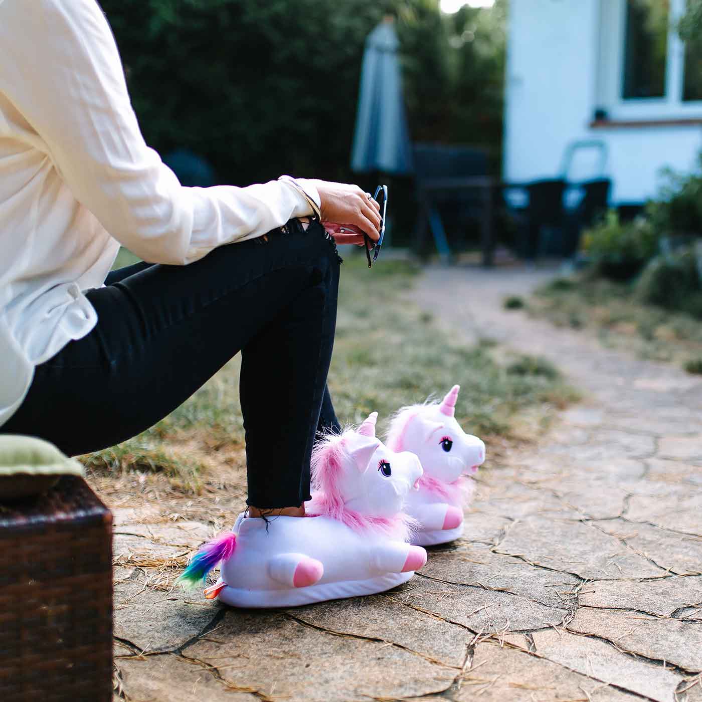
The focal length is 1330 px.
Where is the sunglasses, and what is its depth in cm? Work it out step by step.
Location: (383, 209)
Opposite edges: (369, 268), (384, 185)
Apparent span = sqrt((384 - 369)^2 + (268 - 185)^2) = 84 px
Actual span ≈ 11.5 cm
Distance from the camera = focal length * actual span / apparent span = 1330 * 11.5 / 84 = 182.1 cm
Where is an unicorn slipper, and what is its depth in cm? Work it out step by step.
Location: (328, 533)
Opposite edges: (210, 598), (420, 474)
Apparent span = sqrt((420 - 210)^2 + (598 - 474)^2) = 244 px
Actual span ≈ 31.9 cm
Distance from the camera = focal length * actual span / apparent span = 1330 * 31.9 / 244 = 173.9 cm
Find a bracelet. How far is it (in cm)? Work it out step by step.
Location: (305, 196)
Opposite edges: (286, 175), (321, 220)
Apparent span = sqrt((321 - 286)^2 + (220 - 175)^2) = 57 px
Actual span ≈ 7.1 cm
Distance from the camera = focal length * actual span / apparent span = 1330 * 7.1 / 57 = 165.7 cm
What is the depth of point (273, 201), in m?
1.589
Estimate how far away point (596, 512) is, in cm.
211.3
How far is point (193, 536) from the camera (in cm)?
196.9
